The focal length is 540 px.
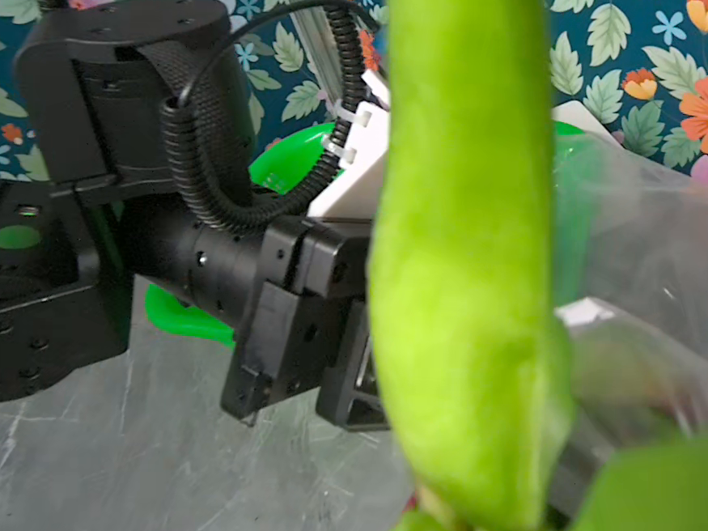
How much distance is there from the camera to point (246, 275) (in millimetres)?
225

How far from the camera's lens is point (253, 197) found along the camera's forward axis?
241 mm

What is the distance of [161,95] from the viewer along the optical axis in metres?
0.205

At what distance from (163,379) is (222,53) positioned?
46.2cm

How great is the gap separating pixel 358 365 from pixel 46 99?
135mm

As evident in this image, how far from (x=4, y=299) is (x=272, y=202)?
94 mm

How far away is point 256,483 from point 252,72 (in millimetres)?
549

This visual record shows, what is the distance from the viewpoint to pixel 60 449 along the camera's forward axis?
1.990 ft

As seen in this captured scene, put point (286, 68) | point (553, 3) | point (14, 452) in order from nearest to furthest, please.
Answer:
point (553, 3), point (14, 452), point (286, 68)

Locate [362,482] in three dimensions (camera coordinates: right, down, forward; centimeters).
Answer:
(1.3, 15.0, 45.5)

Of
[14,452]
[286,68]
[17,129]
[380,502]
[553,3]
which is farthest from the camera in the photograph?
[286,68]

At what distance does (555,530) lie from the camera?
0.240ft

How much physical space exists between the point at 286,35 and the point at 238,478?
588mm

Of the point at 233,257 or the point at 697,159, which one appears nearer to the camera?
the point at 233,257

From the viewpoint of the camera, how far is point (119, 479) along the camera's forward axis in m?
0.551

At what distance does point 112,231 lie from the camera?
0.250 m

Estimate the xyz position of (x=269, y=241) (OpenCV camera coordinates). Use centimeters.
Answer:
(-2.6, -0.9, 19.7)

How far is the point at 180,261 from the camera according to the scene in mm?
245

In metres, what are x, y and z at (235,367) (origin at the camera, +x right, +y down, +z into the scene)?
(-0.037, 0.030, 0.208)

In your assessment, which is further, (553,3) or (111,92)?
(553,3)

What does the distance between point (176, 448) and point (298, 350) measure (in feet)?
1.281

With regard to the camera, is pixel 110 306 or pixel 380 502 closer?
pixel 110 306

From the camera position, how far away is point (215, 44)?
0.208m
